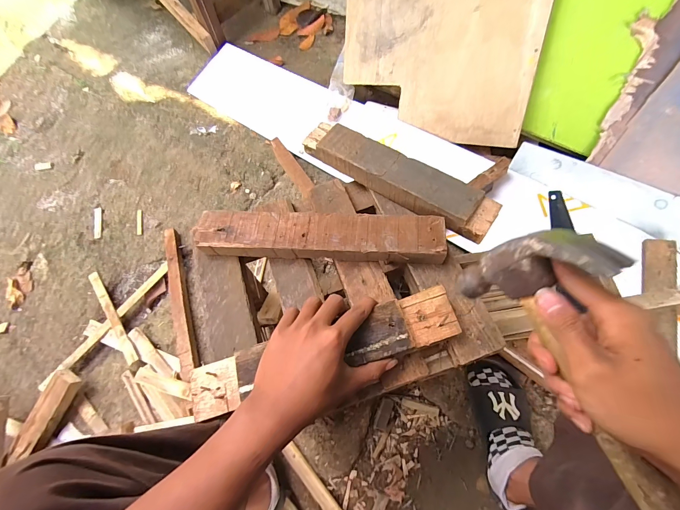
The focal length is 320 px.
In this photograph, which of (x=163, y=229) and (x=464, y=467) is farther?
(x=163, y=229)

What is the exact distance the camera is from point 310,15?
1.186 metres

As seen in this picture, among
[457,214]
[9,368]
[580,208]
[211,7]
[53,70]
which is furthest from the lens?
[53,70]

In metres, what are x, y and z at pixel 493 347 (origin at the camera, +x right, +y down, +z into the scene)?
(0.181, 0.109, 0.376)

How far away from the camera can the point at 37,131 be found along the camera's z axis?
3.688 feet

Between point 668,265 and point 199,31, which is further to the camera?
point 199,31

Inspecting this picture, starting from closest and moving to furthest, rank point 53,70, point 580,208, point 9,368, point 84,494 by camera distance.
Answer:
point 84,494 < point 580,208 < point 9,368 < point 53,70

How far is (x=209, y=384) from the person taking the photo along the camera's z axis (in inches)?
13.92

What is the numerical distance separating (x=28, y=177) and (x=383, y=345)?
133.4 cm

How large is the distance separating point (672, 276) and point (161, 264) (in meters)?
1.227

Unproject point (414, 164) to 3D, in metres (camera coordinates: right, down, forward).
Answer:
(0.105, -0.127, 0.449)

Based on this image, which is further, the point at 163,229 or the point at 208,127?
the point at 208,127

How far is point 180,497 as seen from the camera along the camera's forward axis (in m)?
0.238

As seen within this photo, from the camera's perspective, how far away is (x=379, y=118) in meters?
0.953

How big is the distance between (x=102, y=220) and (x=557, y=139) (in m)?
1.290

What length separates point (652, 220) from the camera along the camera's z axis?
2.350ft

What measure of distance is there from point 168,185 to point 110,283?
33.5 cm

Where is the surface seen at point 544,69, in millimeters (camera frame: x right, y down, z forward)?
(493, -446, 770)

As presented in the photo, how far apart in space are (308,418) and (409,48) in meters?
0.911

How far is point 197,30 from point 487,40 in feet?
3.075

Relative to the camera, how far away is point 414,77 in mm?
866

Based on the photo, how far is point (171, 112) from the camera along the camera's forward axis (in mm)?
1115

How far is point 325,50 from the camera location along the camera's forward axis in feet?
3.781
